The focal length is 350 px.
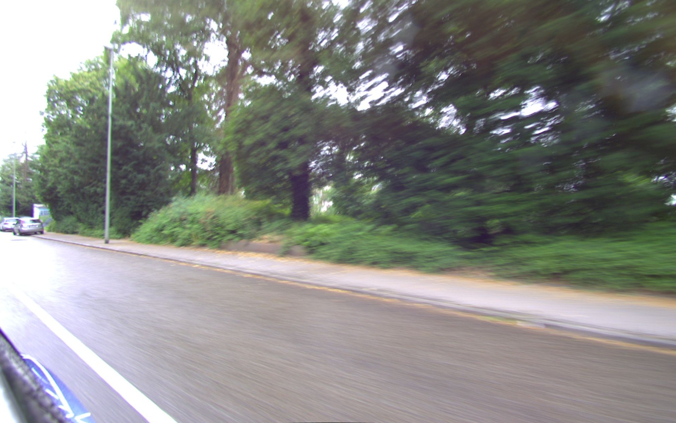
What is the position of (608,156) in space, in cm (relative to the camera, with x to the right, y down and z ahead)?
(534, -101, 680)

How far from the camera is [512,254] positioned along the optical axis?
7.37 metres

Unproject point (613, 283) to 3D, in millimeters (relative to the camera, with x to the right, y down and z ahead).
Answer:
(4831, 1222, 6052)

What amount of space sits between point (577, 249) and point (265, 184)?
952 cm

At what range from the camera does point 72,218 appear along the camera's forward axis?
32.5 metres

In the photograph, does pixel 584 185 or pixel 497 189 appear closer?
pixel 584 185

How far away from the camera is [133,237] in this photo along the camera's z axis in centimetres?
1977

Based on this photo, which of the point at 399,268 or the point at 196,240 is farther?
the point at 196,240

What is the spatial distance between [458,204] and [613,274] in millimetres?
2924

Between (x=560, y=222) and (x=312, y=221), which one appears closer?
(x=560, y=222)

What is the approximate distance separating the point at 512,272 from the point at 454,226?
1.63 meters

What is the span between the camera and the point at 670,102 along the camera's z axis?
6.13 metres

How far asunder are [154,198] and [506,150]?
19.6 m

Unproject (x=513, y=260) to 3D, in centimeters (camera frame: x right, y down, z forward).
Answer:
(371, 101, 721)

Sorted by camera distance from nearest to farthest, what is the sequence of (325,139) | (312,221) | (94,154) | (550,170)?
(550,170), (325,139), (312,221), (94,154)

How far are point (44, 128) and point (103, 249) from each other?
116 ft

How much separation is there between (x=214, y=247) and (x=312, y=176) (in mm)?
5092

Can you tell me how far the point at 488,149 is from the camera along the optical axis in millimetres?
6926

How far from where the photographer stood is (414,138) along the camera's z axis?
27.3 ft

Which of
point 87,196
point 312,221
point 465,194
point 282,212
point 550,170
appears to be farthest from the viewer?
point 87,196

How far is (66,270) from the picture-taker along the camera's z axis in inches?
393

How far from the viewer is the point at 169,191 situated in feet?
71.0

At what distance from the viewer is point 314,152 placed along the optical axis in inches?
513
